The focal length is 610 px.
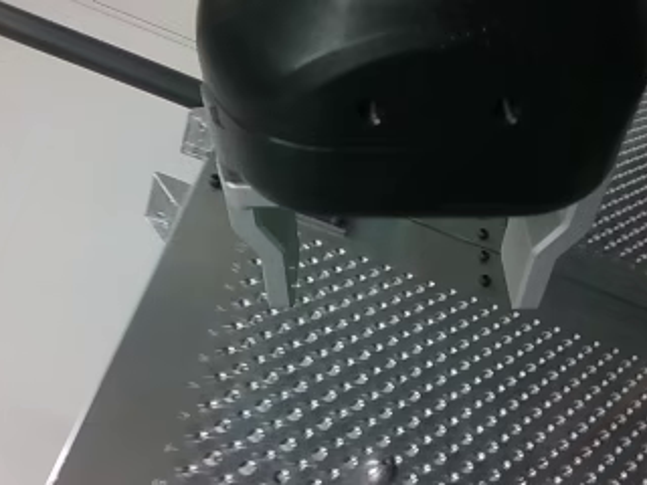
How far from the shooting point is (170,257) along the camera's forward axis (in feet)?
1.397

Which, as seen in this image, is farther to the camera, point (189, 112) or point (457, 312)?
point (189, 112)

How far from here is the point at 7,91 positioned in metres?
0.527

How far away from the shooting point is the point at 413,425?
40.2cm

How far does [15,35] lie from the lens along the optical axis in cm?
58.8

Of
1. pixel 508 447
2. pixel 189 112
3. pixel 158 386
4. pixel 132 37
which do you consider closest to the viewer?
pixel 158 386

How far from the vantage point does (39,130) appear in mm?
508

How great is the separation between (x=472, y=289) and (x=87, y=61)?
412 mm

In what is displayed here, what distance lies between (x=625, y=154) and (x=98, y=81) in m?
0.625

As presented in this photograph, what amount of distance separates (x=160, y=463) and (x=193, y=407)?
0.038 meters

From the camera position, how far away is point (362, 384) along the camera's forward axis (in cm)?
40.9

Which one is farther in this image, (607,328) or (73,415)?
(607,328)

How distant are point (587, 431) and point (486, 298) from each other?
12.8 centimetres

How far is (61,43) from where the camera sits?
0.593 metres

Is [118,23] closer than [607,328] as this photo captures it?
No

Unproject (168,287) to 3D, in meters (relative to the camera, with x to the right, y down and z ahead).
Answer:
(-0.101, 0.030, 0.409)

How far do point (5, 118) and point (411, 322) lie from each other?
0.357 metres

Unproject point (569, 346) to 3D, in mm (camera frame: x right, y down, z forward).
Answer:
(206, 87, 504)

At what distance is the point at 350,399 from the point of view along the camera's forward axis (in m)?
0.398

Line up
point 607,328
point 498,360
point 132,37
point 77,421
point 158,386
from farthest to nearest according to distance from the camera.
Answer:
1. point 132,37
2. point 607,328
3. point 498,360
4. point 158,386
5. point 77,421

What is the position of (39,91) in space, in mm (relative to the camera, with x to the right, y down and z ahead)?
(-240, -127, 541)

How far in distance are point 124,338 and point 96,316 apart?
3.0 centimetres

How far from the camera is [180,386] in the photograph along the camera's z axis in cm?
36.5
